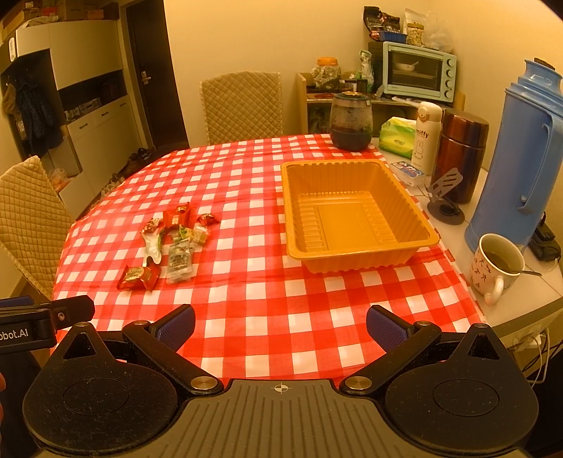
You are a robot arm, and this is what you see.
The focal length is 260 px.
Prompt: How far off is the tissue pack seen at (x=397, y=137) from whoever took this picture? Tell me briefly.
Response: It's 66.1 centimetres away.

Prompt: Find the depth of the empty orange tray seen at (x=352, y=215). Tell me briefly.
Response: Close to 47.8 centimetres.

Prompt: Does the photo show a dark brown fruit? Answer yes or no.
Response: no

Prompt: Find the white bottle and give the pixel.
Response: (x=426, y=135)

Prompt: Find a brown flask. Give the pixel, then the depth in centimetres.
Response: (x=461, y=155), 42.4 centimetres

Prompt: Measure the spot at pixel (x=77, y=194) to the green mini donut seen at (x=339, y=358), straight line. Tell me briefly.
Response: I can't spot any green mini donut.

